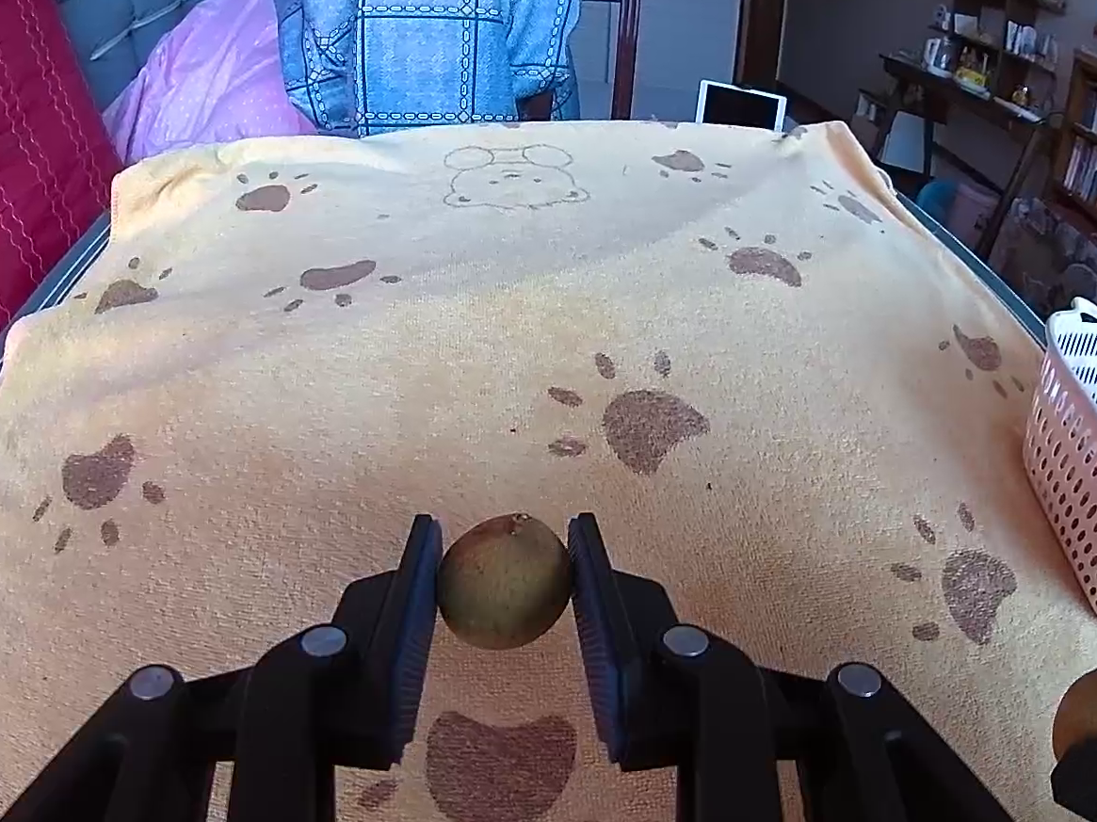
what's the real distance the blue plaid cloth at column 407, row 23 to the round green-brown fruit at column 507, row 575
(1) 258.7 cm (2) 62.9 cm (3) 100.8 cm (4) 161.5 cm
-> (2)
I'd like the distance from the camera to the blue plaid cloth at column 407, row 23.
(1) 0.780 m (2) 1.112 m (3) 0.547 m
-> (3)
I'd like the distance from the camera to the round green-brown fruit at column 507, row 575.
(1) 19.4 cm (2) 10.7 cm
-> (2)
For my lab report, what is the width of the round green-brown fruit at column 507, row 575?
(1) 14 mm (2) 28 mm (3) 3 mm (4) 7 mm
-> (2)
